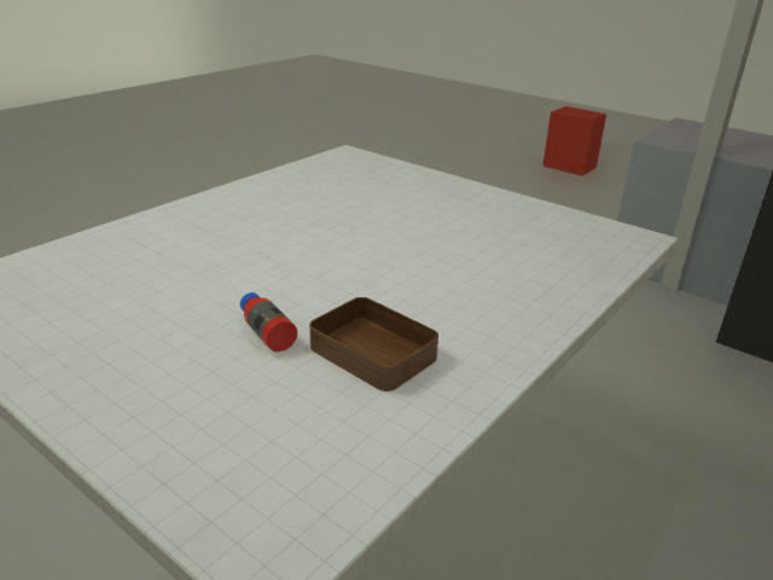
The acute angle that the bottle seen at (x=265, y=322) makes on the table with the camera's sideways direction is 56°.
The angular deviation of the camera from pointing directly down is 60°.
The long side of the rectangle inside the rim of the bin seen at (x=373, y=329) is 14 cm.
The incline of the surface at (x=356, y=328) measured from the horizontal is 0°.
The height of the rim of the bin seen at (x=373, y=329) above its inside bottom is 3 cm.
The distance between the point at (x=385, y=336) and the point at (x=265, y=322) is 16 cm.
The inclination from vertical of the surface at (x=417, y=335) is 1°.
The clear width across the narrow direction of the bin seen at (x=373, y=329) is 10 cm.
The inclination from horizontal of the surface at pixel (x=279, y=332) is 89°.
